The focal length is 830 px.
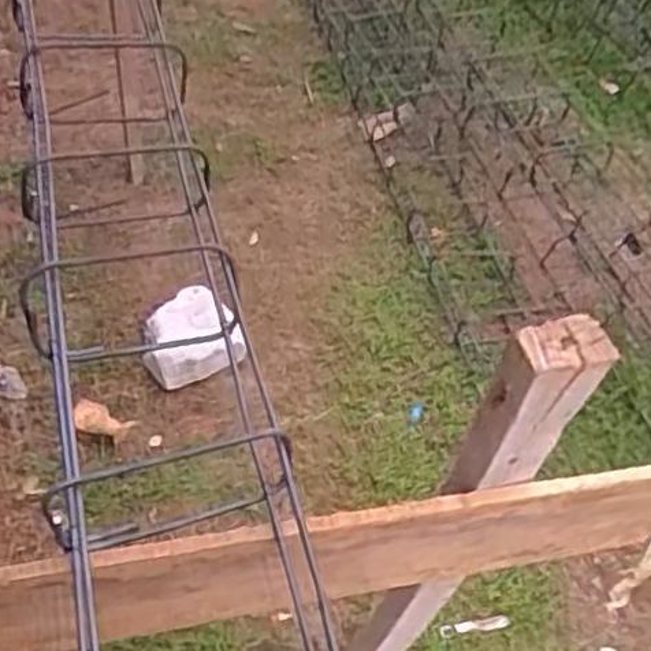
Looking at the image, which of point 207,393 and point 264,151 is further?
point 264,151

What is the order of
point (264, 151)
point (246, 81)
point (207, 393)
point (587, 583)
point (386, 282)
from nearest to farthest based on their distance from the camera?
point (587, 583)
point (207, 393)
point (386, 282)
point (264, 151)
point (246, 81)

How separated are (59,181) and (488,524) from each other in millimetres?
1743

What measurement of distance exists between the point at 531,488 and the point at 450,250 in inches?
56.23

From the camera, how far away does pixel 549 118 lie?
2.351 metres

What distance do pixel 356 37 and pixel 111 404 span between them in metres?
1.398

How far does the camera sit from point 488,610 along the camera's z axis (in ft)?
4.909

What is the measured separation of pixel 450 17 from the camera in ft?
8.626

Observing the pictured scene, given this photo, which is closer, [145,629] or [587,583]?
[145,629]

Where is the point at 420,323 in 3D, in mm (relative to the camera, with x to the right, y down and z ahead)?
(209, 2, 1976)

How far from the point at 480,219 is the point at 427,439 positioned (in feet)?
2.149

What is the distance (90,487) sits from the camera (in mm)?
1584

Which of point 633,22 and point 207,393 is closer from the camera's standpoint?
point 207,393

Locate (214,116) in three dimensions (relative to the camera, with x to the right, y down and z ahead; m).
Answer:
(-0.327, -0.586, 2.438)

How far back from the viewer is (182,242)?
6.830 ft

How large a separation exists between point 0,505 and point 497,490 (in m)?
1.117

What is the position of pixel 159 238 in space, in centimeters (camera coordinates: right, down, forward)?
(-41.1, -20.9, 204.4)

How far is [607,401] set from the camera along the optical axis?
180.2 centimetres

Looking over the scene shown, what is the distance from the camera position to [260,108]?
7.965 feet

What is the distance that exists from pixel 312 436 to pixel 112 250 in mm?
726

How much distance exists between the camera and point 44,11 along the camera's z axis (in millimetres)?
2614

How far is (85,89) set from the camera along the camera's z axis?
2.161 metres

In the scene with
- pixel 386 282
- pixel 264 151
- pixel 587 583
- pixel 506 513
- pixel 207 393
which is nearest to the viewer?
pixel 506 513
